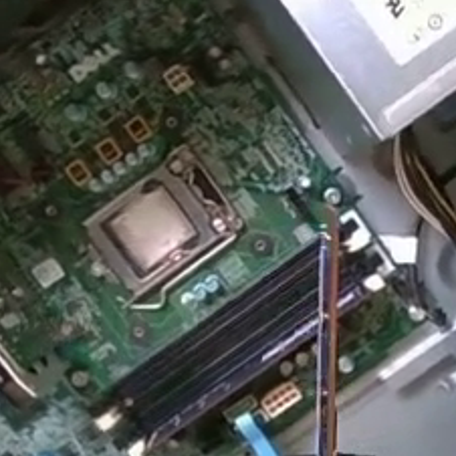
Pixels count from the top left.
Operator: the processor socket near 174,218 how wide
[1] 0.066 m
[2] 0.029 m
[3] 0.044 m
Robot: [1] 0.066 m
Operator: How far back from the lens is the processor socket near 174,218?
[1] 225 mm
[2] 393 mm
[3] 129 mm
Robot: [2] 393 mm
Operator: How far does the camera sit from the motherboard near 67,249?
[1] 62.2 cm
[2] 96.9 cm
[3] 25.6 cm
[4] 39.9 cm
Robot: [4] 39.9 cm
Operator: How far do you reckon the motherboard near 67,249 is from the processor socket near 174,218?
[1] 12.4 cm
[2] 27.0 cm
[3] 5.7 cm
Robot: [3] 5.7 cm
